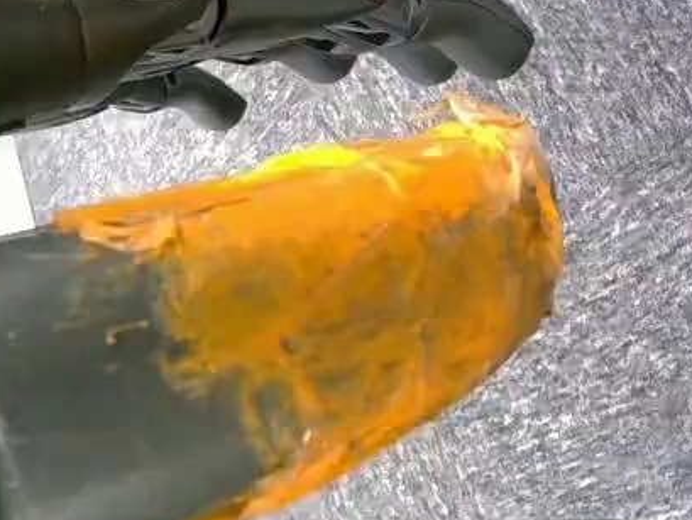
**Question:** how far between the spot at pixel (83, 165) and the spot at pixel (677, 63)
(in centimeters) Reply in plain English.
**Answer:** Going straight from the spot at pixel (83, 165) to the spot at pixel (677, 63) covers 71.4 centimetres.

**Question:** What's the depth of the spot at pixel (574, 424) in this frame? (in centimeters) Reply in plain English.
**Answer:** Relative to the camera, the spot at pixel (574, 424) sits at a depth of 51.3 centimetres.

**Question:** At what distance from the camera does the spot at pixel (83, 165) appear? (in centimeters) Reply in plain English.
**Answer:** The spot at pixel (83, 165) appears at a camera distance of 91.9 centimetres.

